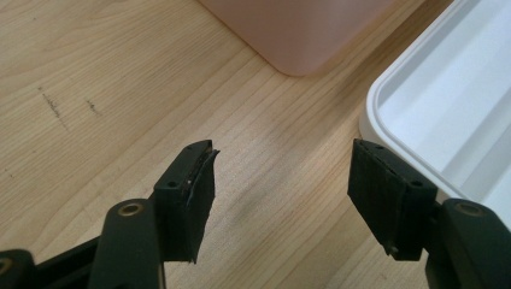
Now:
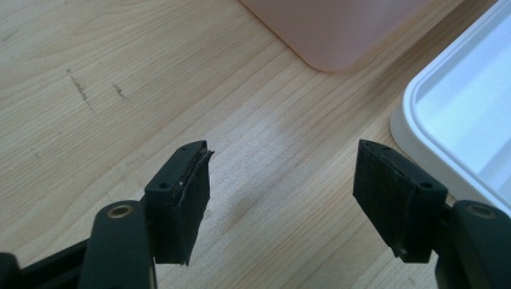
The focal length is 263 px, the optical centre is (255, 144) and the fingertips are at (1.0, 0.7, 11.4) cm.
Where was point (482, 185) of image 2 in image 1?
[445, 184]
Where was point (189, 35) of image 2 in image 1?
[160, 46]
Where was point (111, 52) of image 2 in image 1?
[82, 67]
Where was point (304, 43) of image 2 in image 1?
[271, 50]
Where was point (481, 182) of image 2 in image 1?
[444, 181]
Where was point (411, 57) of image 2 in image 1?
[378, 56]
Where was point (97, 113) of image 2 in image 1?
[70, 130]
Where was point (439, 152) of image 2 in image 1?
[402, 152]
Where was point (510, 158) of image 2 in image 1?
[471, 156]
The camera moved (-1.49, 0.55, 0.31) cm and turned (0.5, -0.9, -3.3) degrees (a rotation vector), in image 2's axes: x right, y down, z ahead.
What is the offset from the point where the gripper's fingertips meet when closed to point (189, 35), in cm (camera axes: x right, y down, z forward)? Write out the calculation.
Match in image 1: (160, 46)
Lens distortion: small, but the point shifts too little to triangulate reliably
Depth ≈ 18.8 cm
Right of the camera = (x − centre x) × depth / focal length = (189 − 255) × 18.8 / 263 = -4.7 cm
Down from the camera = (y − centre y) × depth / focal length = (35 − 144) × 18.8 / 263 = -7.8 cm
Offset = (right, down, depth) − fingertips = (-4.7, -7.8, 18.8) − (1.0, 0.7, 11.4) = (-5.7, -8.5, 7.4) cm
Between the fingers? no
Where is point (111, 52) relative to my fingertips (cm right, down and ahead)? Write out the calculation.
Match in image 1: (82, 67)
Lens distortion: small
Without the rotation = (82, 67) rotated by (-0.5, 0.9, 3.3) degrees = (93, 61)
Parallax in x = 93 − 111 = -18 px
Pixels from centre = 93 − 255 = -162 px
Depth = (focal length × move right − pixels from centre × move ahead) / parallax = (263 × (-1.49) − (-162) × 0.31) / (-18) = (-391.87 − (-50.22)) / (-18) = -341.65 / (-18) = 19.0 cm
Right of the camera ≈ -10.5 cm
Down from the camera ≈ -6.8 cm
Offset = (right, down, depth) − fingertips = (-10.5, -6.8, 19.0) − (1.0, 0.7, 11.4) = (-11.5, -7.5, 7.6) cm
Between the fingers? no
